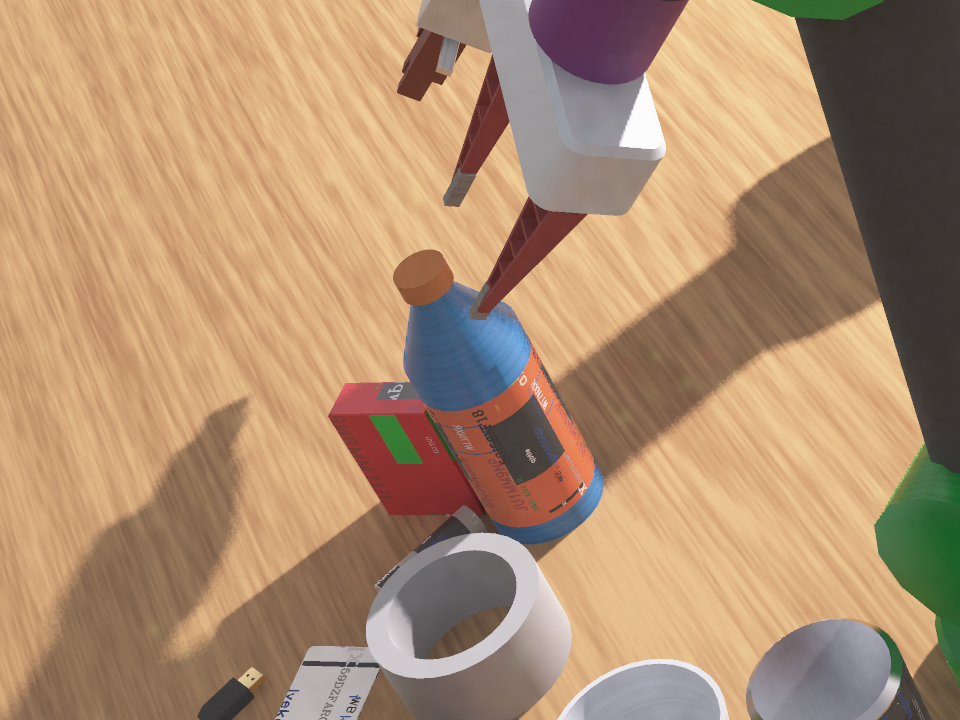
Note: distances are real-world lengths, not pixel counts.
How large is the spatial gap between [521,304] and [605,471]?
18.1 cm

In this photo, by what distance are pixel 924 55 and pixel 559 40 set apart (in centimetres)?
22.6

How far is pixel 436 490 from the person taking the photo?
1534 millimetres

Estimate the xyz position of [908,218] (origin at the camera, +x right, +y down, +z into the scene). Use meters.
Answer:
(0.173, -0.057, 1.066)

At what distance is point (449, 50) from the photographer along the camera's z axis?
1538mm

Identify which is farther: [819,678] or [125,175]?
[125,175]

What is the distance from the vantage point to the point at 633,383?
5.144 feet

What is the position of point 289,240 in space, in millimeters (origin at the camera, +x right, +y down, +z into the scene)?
(-131, -82, 1822)

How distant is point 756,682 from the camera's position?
120.9cm

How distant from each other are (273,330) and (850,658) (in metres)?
0.653

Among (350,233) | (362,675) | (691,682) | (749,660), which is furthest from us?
(350,233)

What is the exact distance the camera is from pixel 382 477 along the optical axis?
1544 millimetres

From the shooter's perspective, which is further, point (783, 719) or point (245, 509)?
point (245, 509)

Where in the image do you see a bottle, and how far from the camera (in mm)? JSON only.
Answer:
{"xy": [495, 406], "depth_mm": 1434}

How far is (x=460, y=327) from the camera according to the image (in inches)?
55.76

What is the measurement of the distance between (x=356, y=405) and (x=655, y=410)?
17.6 cm

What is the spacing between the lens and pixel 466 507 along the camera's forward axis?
1.516 m

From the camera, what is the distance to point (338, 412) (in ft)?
4.973
